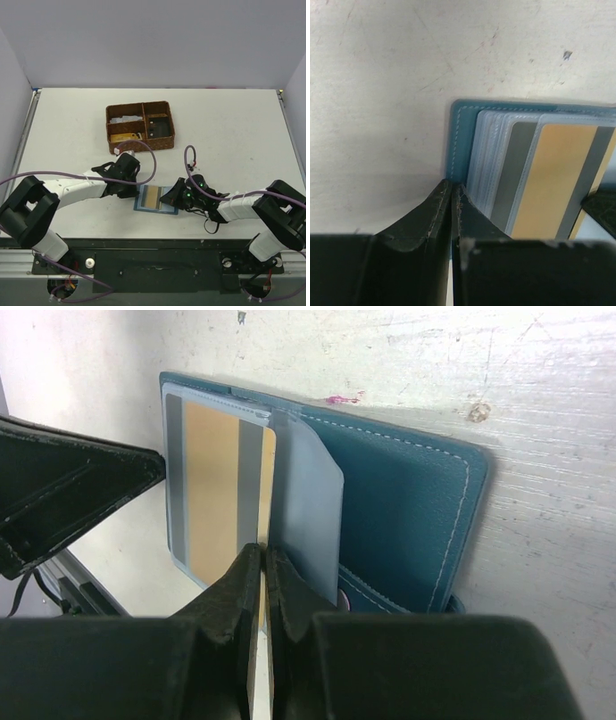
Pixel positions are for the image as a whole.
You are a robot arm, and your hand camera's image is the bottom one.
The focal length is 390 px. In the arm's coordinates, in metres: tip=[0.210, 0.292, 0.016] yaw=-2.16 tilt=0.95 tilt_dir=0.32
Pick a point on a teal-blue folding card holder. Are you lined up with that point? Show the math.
Teal-blue folding card holder: at (404, 509)
Spot straight below the gripper: (285, 545)
Offset right in the picture ≈ 0.051 m
Offset up in the picture ≈ 0.030 m
Picture right, in the arm's axes = (cos(yaw), sin(yaw)) = (cos(-2.16), sin(-2.16)) = (-0.556, -0.831)
Picture up, in the arm's axes = (-sin(yaw), cos(yaw)) = (0.831, -0.556)
Move = offset right × picture right + offset up × picture up = 0.051 × (-0.556, -0.831) + 0.030 × (0.831, -0.556) = (-0.003, -0.059) m
New position = tip + move = (0.210, 0.292) + (-0.003, -0.059) = (0.207, 0.233) m
Length of the move = √((-0.003)² + (-0.059)²) = 0.059 m
Lined up (within 0.02 m)? 0.059 ≥ 0.02, so no
